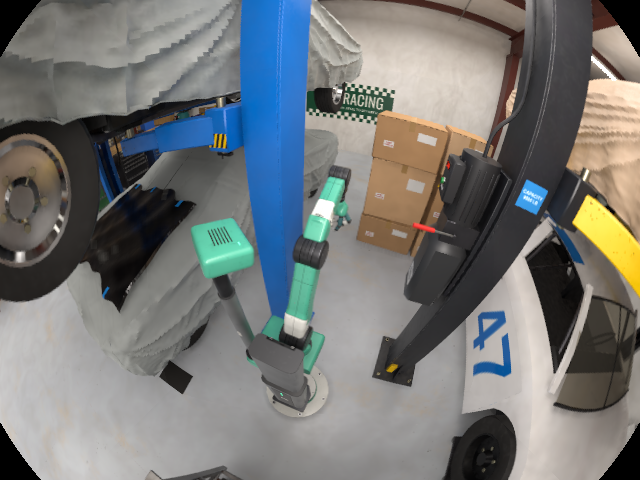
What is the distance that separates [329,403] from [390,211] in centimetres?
205.4

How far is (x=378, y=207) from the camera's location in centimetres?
248.4

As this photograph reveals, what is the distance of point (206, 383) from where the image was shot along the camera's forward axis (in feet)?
4.58

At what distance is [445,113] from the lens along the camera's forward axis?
13.504 feet

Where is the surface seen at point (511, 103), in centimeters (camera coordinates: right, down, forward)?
(199.9, -142.5, 137.7)

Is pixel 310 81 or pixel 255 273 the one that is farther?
pixel 255 273

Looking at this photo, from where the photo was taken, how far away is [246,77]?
63.3 cm

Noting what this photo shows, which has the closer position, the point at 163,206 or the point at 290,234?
the point at 290,234

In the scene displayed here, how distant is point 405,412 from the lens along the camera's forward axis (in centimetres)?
130.6

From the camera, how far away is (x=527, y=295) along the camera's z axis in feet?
3.56

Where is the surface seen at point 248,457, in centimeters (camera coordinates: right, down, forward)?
(-51.5, 156.6, 98.7)

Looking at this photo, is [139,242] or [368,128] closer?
[139,242]

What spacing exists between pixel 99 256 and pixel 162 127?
4.848 ft

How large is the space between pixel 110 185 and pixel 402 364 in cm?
376.4

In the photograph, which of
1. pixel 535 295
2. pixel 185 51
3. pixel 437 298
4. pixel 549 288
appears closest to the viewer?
pixel 185 51

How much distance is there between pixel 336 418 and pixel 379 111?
19.220 feet

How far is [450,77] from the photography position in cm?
351.7

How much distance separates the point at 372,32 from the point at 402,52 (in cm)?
86.7

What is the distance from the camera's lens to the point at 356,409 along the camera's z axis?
1351 millimetres

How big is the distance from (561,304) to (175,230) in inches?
144.64

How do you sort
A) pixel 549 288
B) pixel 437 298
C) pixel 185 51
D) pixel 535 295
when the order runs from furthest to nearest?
pixel 549 288
pixel 535 295
pixel 437 298
pixel 185 51

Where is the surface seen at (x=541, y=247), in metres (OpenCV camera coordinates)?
(1.957, 0.066, 1.262)

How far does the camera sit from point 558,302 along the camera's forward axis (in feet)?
4.08
